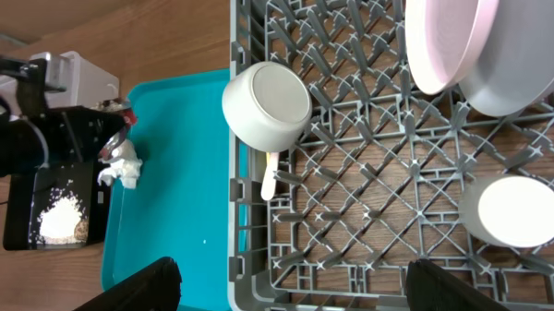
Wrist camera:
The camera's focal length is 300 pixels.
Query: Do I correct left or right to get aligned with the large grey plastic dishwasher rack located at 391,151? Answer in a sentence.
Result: Aligning the TCP with the large grey plastic dishwasher rack located at 391,151 requires a shift to the right.
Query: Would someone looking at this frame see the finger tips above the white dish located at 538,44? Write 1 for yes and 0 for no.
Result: 0.
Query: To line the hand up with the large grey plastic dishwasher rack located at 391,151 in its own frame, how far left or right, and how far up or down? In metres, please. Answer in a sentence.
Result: The alignment correction needed for the large grey plastic dishwasher rack located at 391,151 in the gripper's frame is 0.123 m to the right and 0.072 m down.
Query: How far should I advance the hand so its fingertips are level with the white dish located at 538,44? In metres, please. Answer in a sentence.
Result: Moving straight along its axis, the tool tip reaches the level of the white dish located at 538,44 after 0.210 m.
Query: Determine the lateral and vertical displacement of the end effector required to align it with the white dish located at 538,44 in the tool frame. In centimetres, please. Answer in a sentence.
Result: To center the white dish located at 538,44 on the tool axis, the gripper moves 21.4 cm to the right and 5.9 cm up.
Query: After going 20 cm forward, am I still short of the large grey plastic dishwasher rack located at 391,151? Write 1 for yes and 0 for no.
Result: 1
